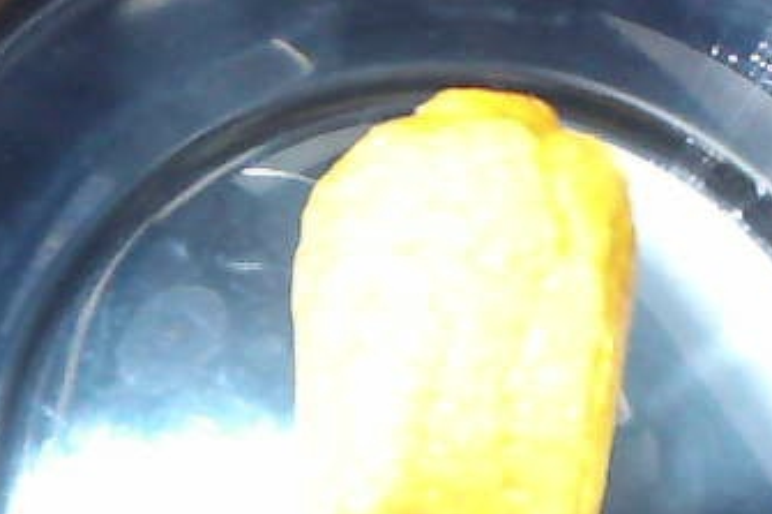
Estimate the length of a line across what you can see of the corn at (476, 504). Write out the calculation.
Actual size ≈ 3.2 cm
Opposite edges: (305, 504), (600, 504)
Apparent size = 600 - 305 = 295 px
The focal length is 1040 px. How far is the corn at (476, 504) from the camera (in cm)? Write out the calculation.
Distance from the camera = focal length × actual size / apparent size = 1040 × 3.2 / 295 = 11.3 cm
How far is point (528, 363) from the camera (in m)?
0.110
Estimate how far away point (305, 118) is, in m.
0.169
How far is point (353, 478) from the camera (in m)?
0.108
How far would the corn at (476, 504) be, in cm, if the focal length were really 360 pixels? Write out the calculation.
Distance from the camera = focal length × actual size / apparent size = 360 × 3.2 / 295 = 3.9 cm
